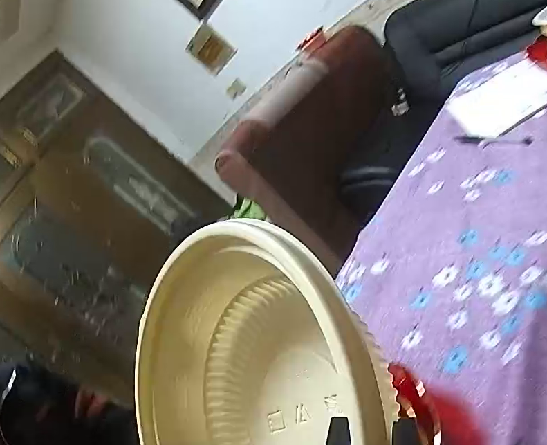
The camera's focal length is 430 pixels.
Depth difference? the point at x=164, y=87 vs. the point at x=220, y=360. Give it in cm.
282
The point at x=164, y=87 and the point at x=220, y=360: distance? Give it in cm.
312
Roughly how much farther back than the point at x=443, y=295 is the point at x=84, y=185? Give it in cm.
268
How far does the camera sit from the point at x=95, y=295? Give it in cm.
287
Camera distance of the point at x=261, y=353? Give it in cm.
18
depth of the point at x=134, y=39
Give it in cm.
273
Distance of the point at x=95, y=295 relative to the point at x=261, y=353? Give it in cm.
301
